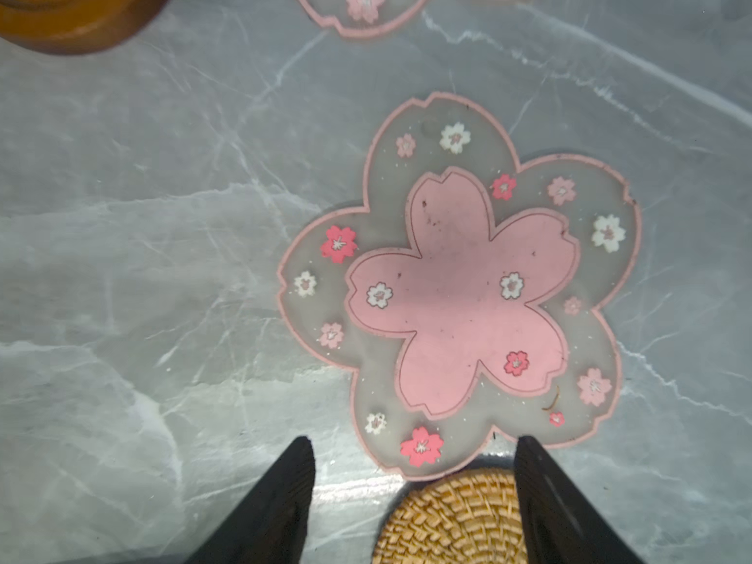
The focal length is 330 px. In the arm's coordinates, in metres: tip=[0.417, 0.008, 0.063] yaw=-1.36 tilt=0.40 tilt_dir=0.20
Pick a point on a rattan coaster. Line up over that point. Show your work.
Rattan coaster: at (453, 524)
Spot straight below the gripper: (415, 380)
Error right in the picture ≈ 0.018 m
Error up in the picture ≈ -0.061 m
Picture right, in the arm's axes = (cos(yaw), sin(yaw)) = (cos(-1.36), sin(-1.36)) = (0.209, -0.978)
Picture up, in the arm's axes = (-sin(yaw), cos(yaw)) = (0.978, 0.209)
Move = error right * picture right + error up * picture up = 0.018 * (0.209, -0.978) + (-0.061) * (0.978, 0.209) = (-0.056, -0.030) m
Target = tip + move = (0.417, 0.008) + (-0.056, -0.030) = (0.361, -0.022) m
Distance to move = sqrt((-0.056)^2 + (-0.030)^2) = 0.064 m
Lined up before moving (within 0.02 m)? 0.064 >= 0.02, so no
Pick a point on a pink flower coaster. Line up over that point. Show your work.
Pink flower coaster: at (463, 286)
Spot straight below the gripper: (415, 380)
Error right in the picture ≈ 0.020 m
Error up in the picture ≈ 0.040 m
Picture right, in the arm's axes = (cos(yaw), sin(yaw)) = (cos(-1.36), sin(-1.36)) = (0.209, -0.978)
Picture up, in the arm's axes = (-sin(yaw), cos(yaw)) = (0.978, 0.209)
Move = error right * picture right + error up * picture up = 0.020 * (0.209, -0.978) + 0.040 * (0.978, 0.209) = (0.043, -0.011) m
Target = tip + move = (0.417, 0.008) + (0.043, -0.011) = (0.460, -0.003) m
Distance to move = sqrt(0.043^2 + (-0.011)^2) = 0.044 m
Lined up before moving (within 0.02 m)? 0.044 >= 0.02, so no
